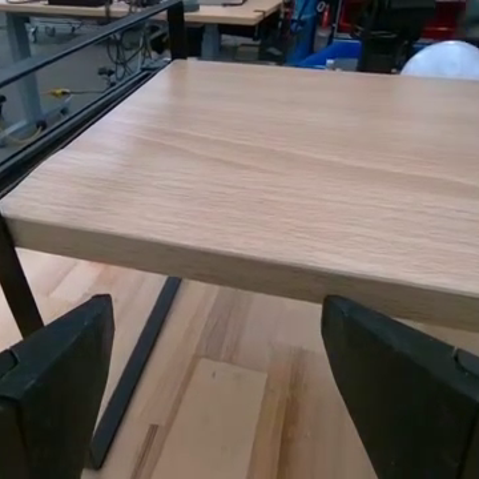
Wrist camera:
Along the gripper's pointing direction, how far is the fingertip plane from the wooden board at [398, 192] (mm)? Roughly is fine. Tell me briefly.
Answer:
Approx. 49 millimetres.
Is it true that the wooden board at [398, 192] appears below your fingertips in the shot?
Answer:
No.
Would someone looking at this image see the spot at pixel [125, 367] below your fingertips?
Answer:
Yes.
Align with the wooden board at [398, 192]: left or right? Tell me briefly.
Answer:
From what I can see, right.
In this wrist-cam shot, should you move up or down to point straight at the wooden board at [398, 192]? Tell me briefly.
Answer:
Needs to go up.
